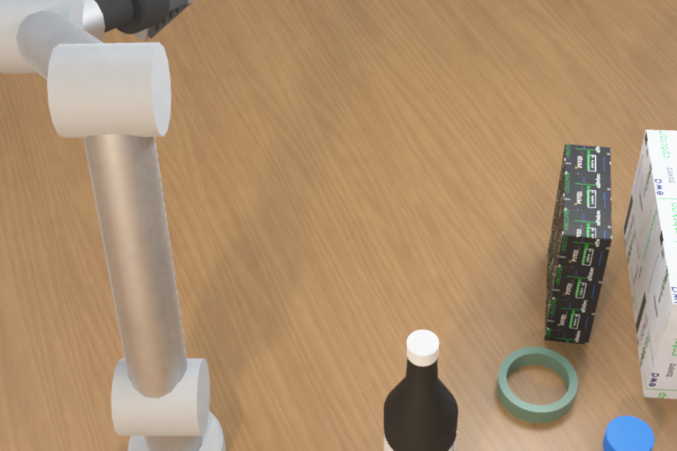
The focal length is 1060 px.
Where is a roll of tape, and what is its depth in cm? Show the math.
Location: (529, 409)
Edges: (498, 378), (576, 391)
Size in the image = sqrt((576 - 498)^2 + (391 - 378)^2) = 79 px
Physical size: about 9.4 cm
Distance from the camera = focal length * physical size / size in the image = 1060 * 9.4 / 79 = 126.1 cm
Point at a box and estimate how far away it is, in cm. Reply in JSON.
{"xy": [578, 243], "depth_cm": 121.2}
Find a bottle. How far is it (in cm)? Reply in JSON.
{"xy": [420, 402], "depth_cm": 103.0}
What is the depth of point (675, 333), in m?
1.19
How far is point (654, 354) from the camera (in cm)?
123.7
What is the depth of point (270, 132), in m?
1.65
